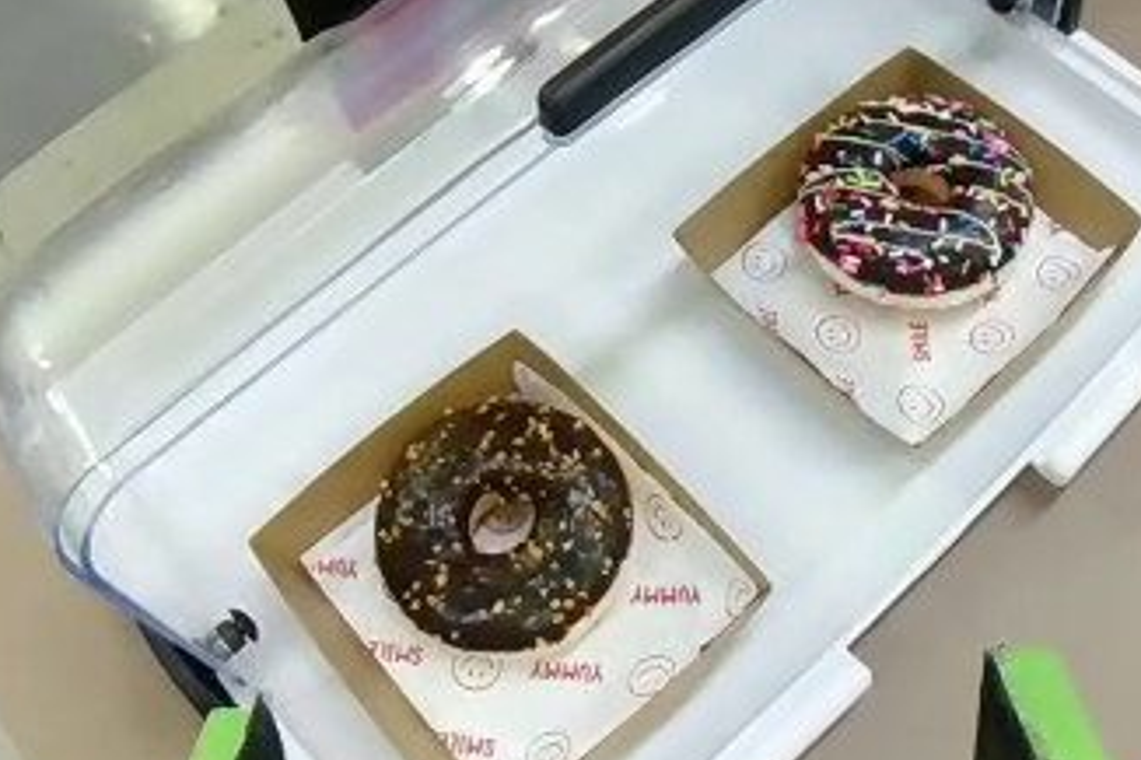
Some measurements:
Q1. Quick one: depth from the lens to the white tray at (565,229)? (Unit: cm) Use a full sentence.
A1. The z-distance from the camera to the white tray at (565,229) is 53.1 cm.

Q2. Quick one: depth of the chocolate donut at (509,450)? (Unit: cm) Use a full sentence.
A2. The z-distance from the camera to the chocolate donut at (509,450) is 44.2 cm.

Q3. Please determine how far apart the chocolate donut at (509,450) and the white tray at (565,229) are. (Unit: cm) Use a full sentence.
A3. A straight line from the chocolate donut at (509,450) to the white tray at (565,229) would be 12.3 cm long.

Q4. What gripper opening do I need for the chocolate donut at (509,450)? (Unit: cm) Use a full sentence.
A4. The chocolate donut at (509,450) is roughly 9.1 cm across.

